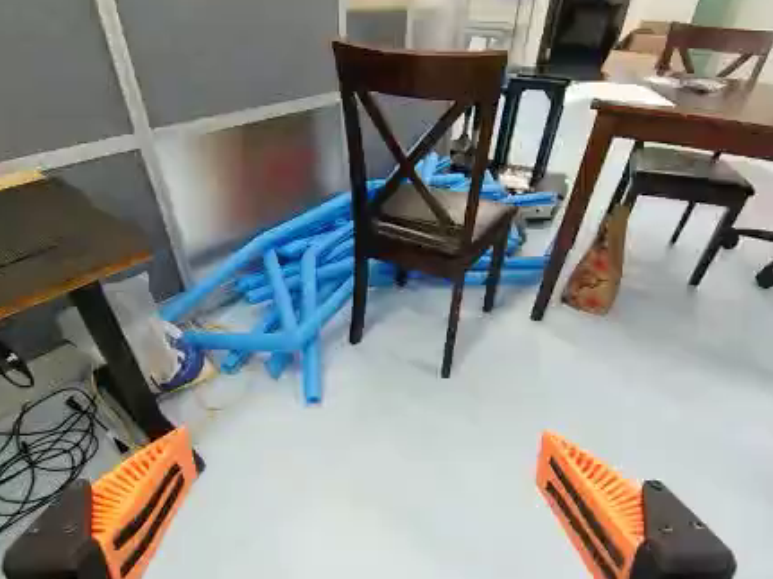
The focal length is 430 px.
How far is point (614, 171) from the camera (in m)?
2.970
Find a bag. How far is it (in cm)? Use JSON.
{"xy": [594, 282], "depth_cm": 168.1}
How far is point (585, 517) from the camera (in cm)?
14.2
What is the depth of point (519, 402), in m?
1.366
